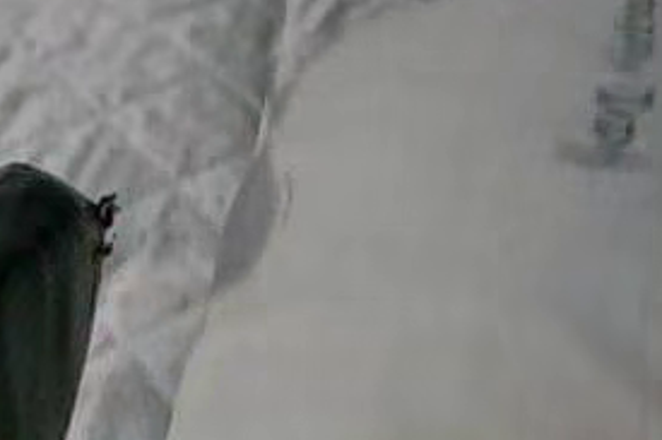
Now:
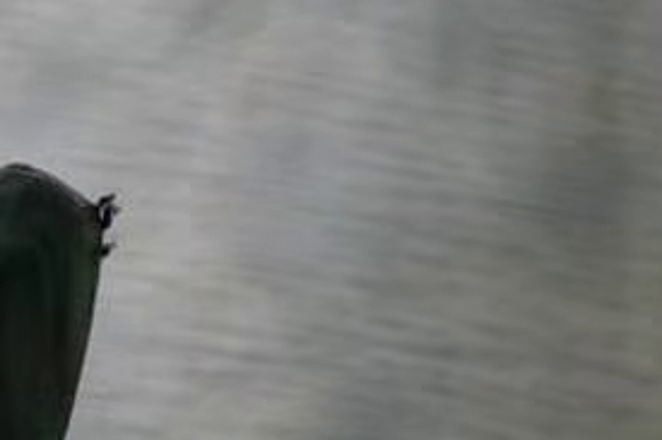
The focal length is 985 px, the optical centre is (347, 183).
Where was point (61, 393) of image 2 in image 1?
on the gripper
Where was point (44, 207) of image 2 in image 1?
on the gripper
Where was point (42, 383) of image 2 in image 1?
on the gripper
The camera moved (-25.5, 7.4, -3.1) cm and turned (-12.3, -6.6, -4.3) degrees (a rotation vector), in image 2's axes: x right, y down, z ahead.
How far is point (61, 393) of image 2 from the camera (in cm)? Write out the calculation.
Same point in image 1: it moves with the camera, so can't triangulate
Depth by eye ≈ 9.1 cm
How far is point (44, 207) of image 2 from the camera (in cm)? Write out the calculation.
Same point in image 1: it moves with the camera, so can't triangulate
Depth by eye ≈ 8.9 cm
